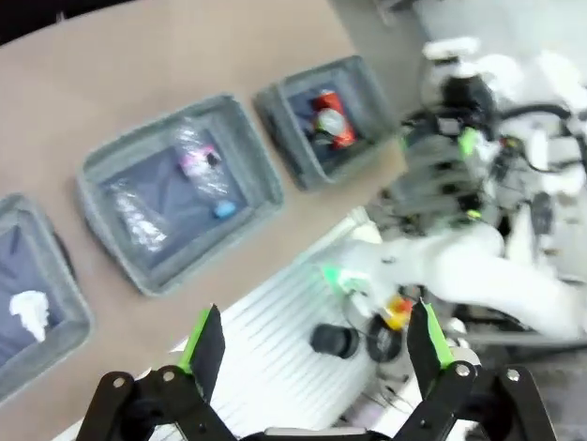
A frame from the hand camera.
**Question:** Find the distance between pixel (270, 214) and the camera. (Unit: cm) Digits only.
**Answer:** 55.1

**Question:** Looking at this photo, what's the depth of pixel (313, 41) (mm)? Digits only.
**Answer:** 753

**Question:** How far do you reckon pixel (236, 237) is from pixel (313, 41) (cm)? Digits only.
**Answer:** 53.9

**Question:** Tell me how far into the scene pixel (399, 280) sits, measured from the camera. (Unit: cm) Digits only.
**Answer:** 77.6

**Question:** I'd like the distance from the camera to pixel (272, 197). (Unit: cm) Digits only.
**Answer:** 58.8

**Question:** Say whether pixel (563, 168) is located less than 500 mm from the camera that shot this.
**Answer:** no

